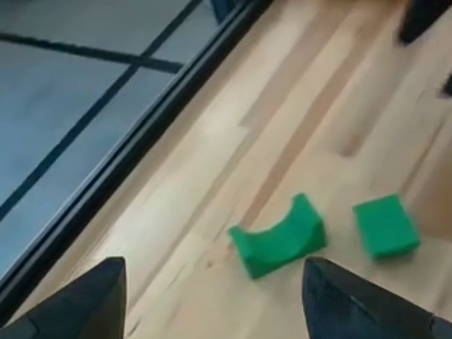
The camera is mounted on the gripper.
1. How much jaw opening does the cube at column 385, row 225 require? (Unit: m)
0.032
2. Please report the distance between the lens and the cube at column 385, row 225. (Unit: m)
0.295
